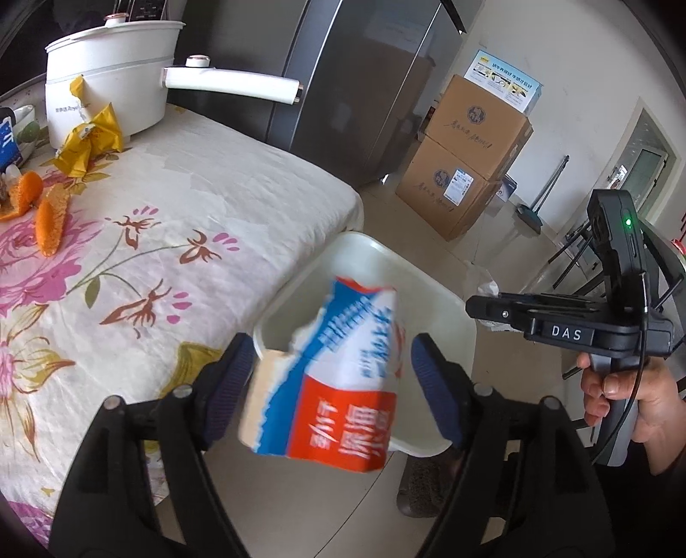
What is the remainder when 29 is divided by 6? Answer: The remainder is 5.
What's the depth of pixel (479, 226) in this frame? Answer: about 49.3 inches
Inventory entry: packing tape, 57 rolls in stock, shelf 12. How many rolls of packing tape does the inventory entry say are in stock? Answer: 57 rolls
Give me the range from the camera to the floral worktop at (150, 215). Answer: about 7.4 inches
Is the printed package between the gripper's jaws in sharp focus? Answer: No, it looks blurred.
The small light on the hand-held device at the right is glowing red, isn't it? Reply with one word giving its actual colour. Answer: Green
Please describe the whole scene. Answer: A gripper holds a printed package over a pale open container beside a table with a floral cover. A pot with a long handle, a crumpled yellow wrapper and orange peel-like pieces are on the table. On the right a hand holds a black device, and cardboard boxes are stacked in the background.
